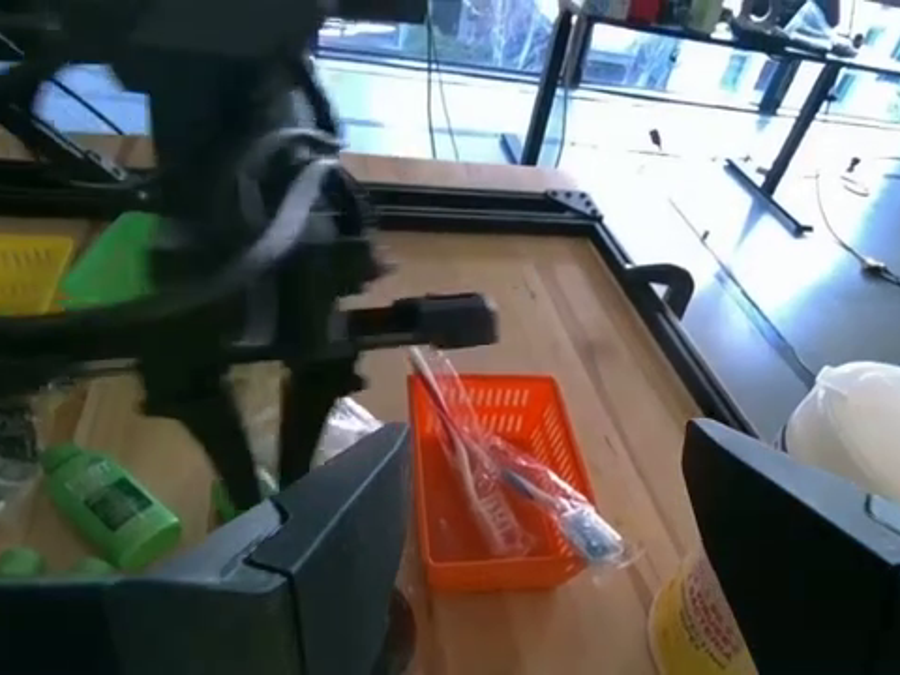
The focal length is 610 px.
Looking through the gripper camera, what's the vertical distance between the gripper's aim line and the orange tray at 490,450? Nudge it 0.17 m down.
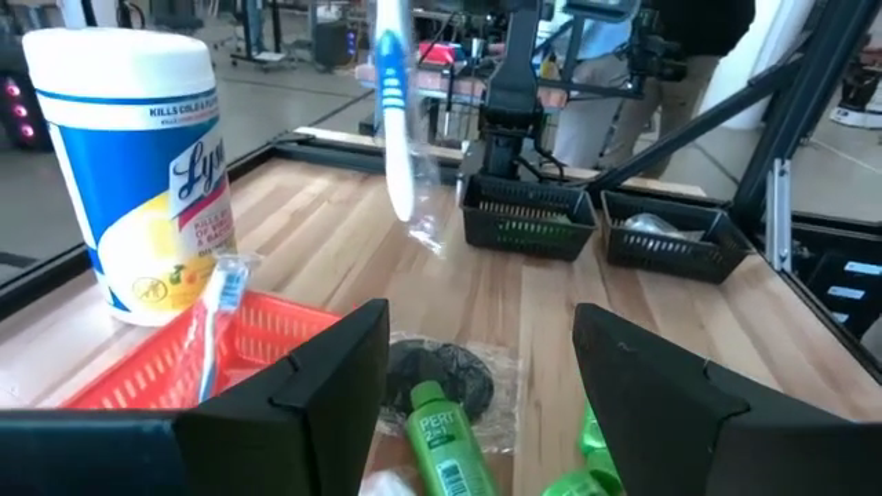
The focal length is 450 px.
Looking through the gripper camera, what's the vertical distance between the gripper's aim line and the green bottle? Nudge it 0.14 m down.
